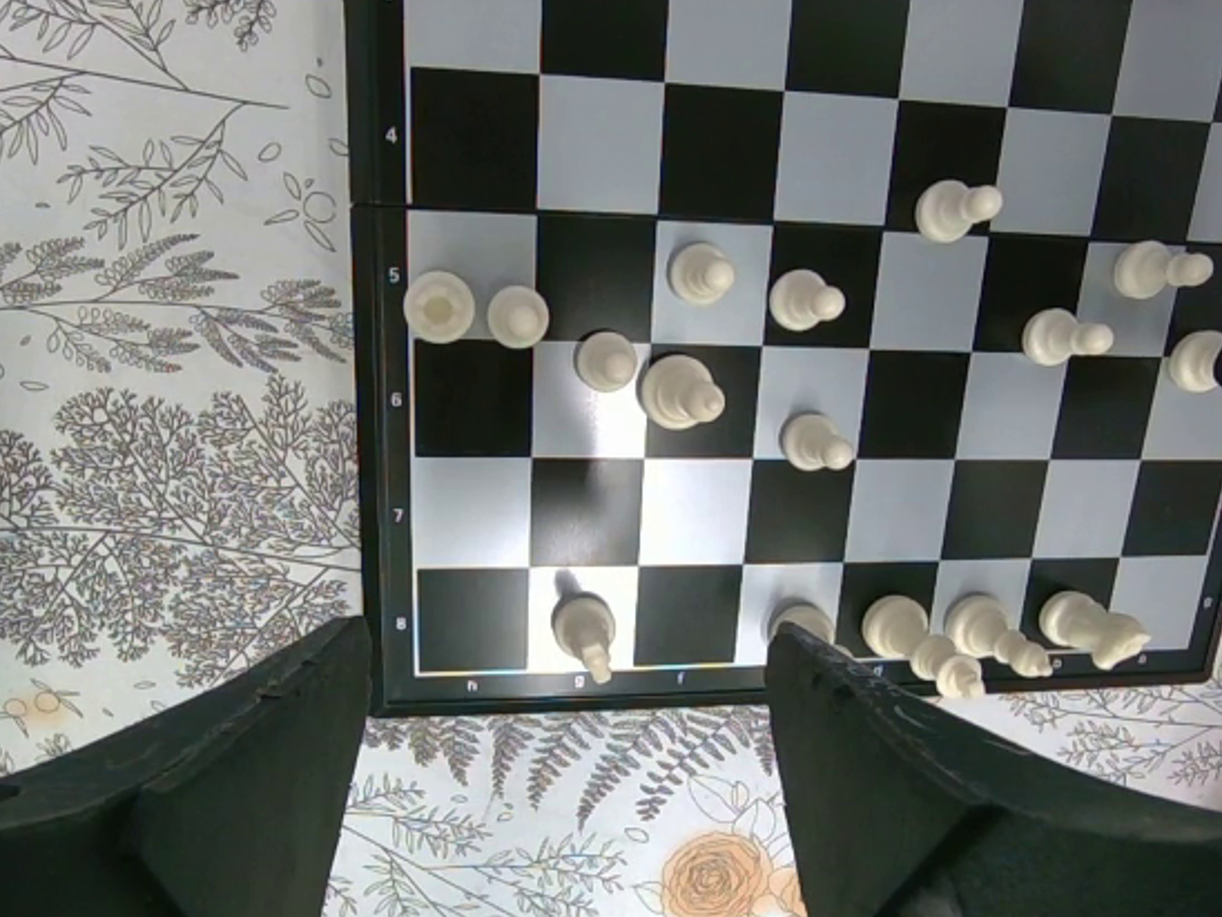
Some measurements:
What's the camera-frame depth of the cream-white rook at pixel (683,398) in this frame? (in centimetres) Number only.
21.6
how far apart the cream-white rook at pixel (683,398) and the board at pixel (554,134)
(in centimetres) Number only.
7.4
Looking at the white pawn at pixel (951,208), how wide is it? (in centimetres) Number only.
1.4
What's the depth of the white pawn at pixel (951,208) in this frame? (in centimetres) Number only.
22.9
